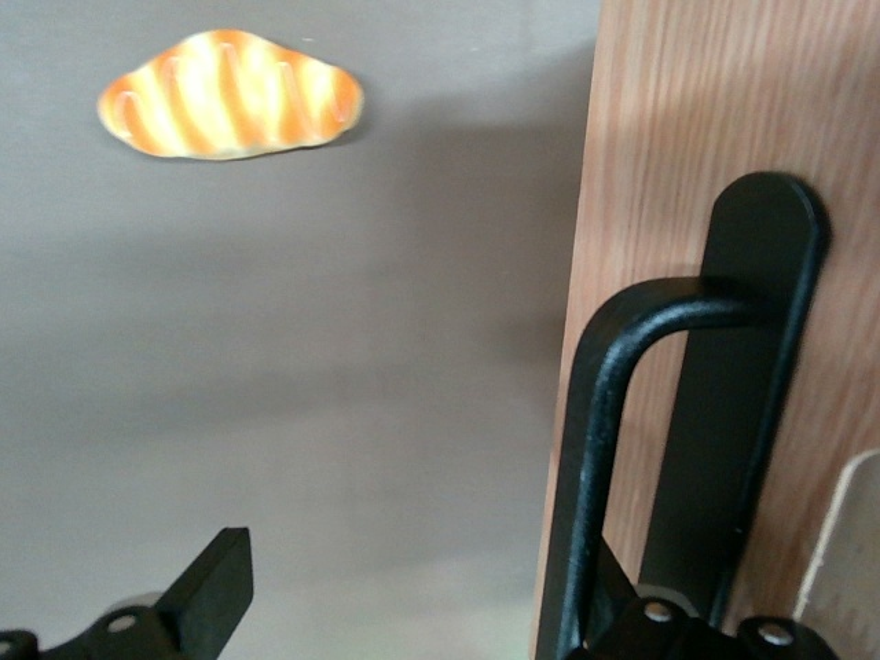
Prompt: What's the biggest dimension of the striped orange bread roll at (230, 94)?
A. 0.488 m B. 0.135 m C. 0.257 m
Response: B. 0.135 m

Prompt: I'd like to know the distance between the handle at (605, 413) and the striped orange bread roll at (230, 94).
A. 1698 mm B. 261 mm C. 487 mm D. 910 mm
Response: B. 261 mm

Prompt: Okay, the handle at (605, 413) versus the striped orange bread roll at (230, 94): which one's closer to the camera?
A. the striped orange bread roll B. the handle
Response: B. the handle

